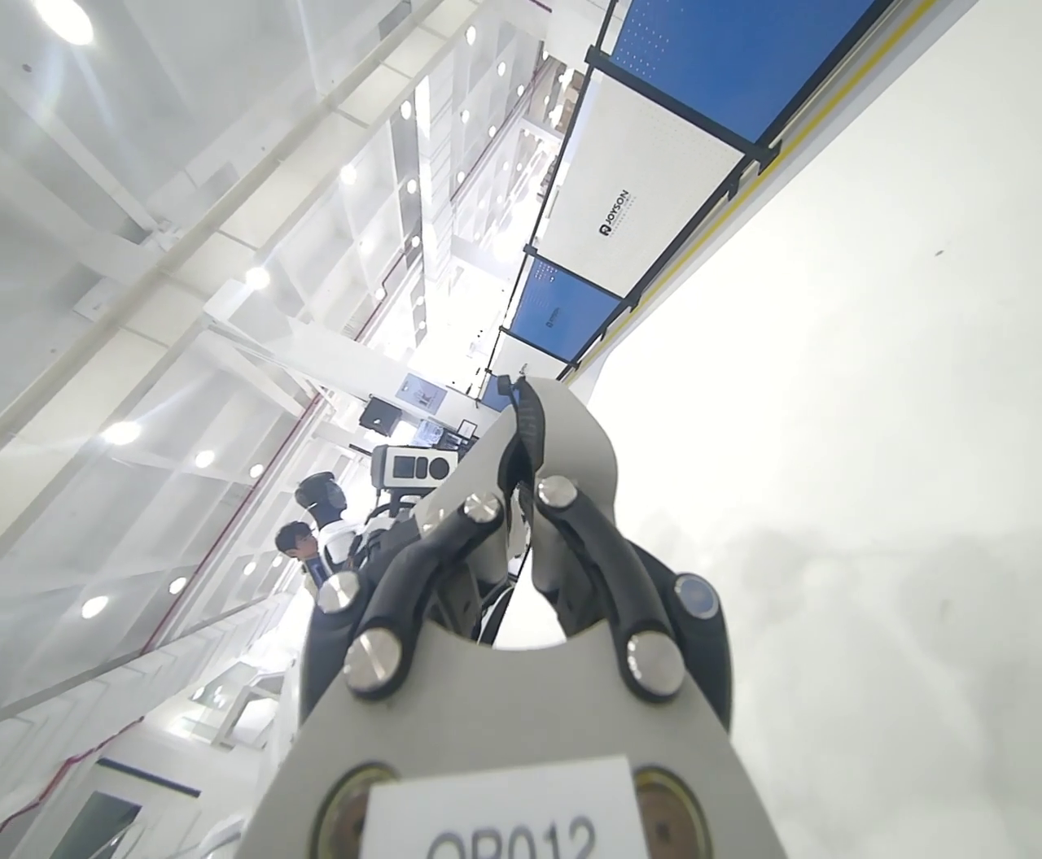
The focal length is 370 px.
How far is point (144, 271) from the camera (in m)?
2.90
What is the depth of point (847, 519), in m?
0.17
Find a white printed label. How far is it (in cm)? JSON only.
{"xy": [576, 809], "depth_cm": 4.4}
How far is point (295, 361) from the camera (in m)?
3.90
